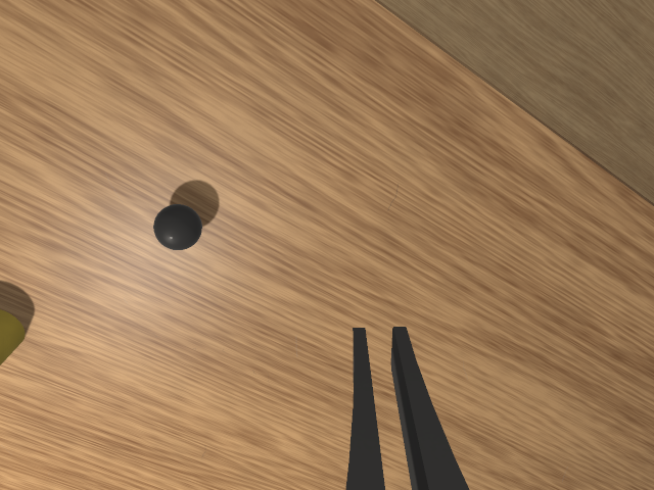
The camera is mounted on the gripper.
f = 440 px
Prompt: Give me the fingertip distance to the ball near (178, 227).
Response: 29.2 cm

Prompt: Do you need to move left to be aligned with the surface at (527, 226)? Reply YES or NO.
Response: NO

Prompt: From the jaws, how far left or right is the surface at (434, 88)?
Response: Right 7.2 cm

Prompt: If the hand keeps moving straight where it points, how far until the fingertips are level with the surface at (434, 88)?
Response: 28.2 cm

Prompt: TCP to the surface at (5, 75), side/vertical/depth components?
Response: Left 26.1 cm; up 2.6 cm; forward 28.2 cm

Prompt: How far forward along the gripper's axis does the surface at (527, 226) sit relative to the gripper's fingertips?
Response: 28.1 cm

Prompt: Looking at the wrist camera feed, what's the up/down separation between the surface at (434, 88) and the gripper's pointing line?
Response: Up 1.6 cm

